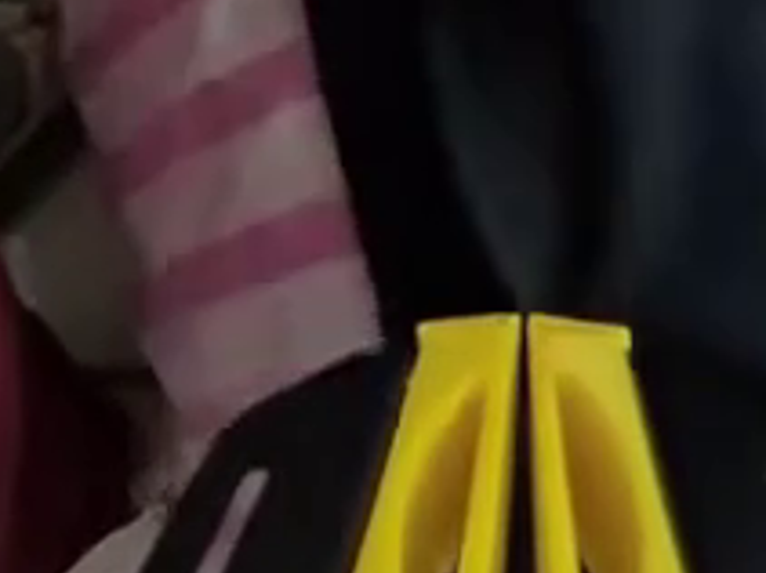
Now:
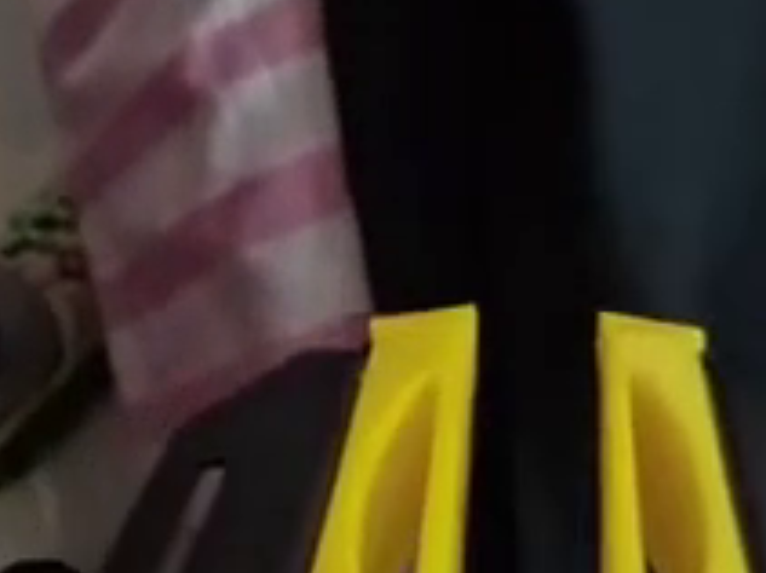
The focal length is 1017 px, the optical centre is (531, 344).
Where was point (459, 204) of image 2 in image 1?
out of view
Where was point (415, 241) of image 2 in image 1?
out of view
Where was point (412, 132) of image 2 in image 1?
out of view
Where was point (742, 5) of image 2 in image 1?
out of view
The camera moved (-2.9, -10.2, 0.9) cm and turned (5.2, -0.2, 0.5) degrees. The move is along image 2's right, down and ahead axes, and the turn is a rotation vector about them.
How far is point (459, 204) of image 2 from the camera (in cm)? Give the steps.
In image 1: out of view, so can't triangulate
Depth: about 20.2 cm
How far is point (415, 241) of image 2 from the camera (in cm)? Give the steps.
In image 1: out of view, so can't triangulate
Depth: about 20.0 cm
